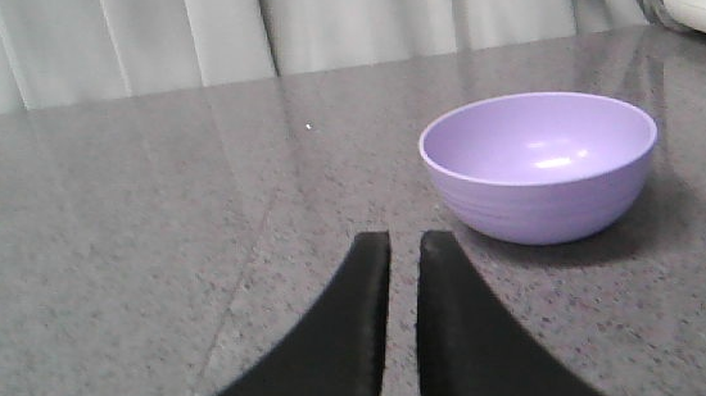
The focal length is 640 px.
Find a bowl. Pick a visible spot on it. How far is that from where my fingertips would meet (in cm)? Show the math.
Where the fingertips would meet: pixel (405, 278), depth ≈ 12.0 cm
Bowl: pixel (537, 168), depth ≈ 41.4 cm
Ahead = object depth − fingertip depth = 41.4 − 12.0 = 29.4 cm
Right of the fingertips ≈ 8.6 cm
Down from the fingertips ≈ 0.2 cm
Total distance = √(ahead² + right² + down²) = √(29.4² + 8.6² + 0.2²) = 30.6 cm
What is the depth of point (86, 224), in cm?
48.1
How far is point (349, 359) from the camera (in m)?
0.075
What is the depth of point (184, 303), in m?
0.363
